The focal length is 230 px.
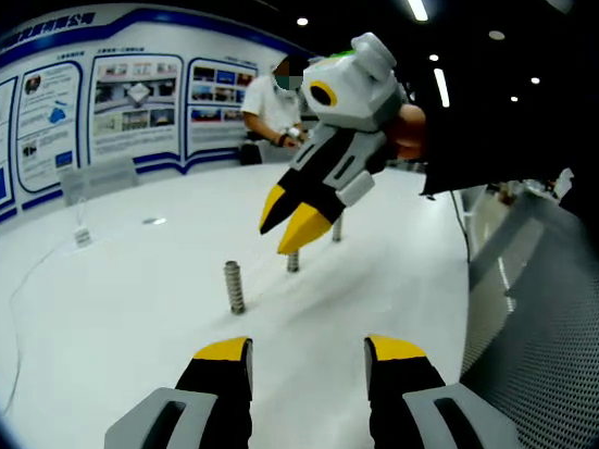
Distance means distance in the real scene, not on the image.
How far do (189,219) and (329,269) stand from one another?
339 millimetres

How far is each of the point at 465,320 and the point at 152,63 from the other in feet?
8.385

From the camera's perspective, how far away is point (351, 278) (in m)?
0.288

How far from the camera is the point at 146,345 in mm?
160

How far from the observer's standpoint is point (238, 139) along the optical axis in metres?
2.529

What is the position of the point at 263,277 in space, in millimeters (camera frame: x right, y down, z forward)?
(-46, 67, 284)

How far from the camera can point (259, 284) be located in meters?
0.271

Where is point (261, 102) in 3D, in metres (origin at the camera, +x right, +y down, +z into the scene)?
(-0.252, -0.799, 1.349)

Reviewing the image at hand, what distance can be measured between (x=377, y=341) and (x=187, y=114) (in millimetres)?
2470

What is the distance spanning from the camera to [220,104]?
2.189 metres

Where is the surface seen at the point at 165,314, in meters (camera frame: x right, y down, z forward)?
(-0.145, 0.096, 0.204)

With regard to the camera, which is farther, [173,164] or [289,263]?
[173,164]

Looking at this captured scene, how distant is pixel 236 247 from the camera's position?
0.359 m

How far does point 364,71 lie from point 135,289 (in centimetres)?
34.0

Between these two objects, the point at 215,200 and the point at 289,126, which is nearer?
the point at 215,200

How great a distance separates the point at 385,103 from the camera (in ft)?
0.517

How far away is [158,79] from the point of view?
5.053 feet

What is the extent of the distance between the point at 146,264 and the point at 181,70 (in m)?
2.311

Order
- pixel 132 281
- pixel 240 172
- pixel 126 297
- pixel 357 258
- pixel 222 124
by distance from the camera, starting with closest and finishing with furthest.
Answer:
pixel 126 297 → pixel 132 281 → pixel 357 258 → pixel 240 172 → pixel 222 124

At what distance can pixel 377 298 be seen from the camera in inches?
9.83

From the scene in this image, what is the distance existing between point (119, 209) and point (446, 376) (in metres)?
0.811

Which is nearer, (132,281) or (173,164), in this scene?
(132,281)

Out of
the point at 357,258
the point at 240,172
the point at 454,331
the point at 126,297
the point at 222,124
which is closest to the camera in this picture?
the point at 454,331
